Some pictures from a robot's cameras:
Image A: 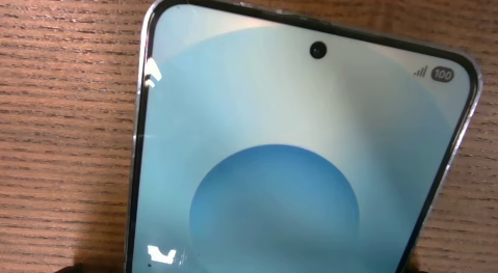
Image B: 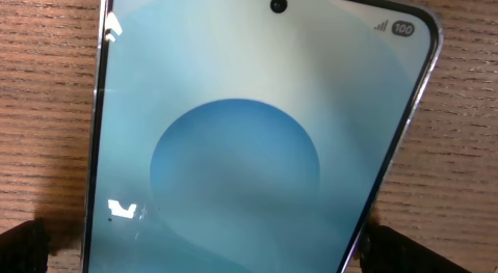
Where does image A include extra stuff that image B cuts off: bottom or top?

Top

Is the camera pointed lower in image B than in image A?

Yes

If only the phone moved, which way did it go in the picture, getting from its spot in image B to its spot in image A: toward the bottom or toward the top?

Toward the bottom

